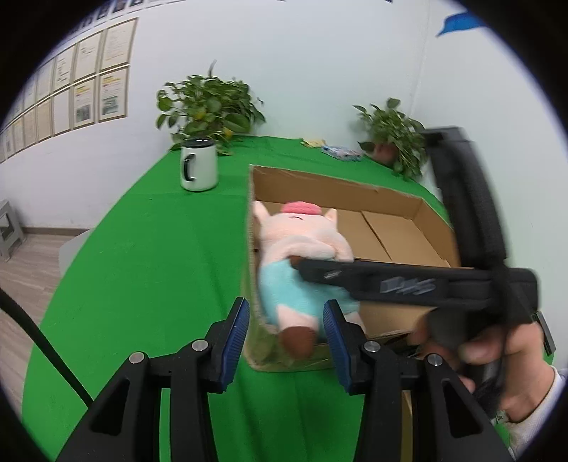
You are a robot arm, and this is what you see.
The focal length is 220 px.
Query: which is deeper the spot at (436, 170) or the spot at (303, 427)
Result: I'd go with the spot at (303, 427).
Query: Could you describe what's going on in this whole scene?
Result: A pink and light blue plush toy sits in a cardboard box on a green-covered table, along with a mug and leafy plants. A hand at the right is by a black device that reaches in front of the box, and two dark gripper fingers show at the bottom. Framed papers hang on the white wall at the left.
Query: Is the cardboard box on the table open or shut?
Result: The cardboard box is open.
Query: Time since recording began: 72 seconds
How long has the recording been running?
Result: It has been running for 72 seconds.
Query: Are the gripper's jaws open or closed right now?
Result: They are open.
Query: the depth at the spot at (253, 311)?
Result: Estimated at 6.7 inches.
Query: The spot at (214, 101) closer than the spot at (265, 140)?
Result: yes
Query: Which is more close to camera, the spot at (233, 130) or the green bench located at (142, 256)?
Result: The green bench located at (142, 256) is the nearer one.
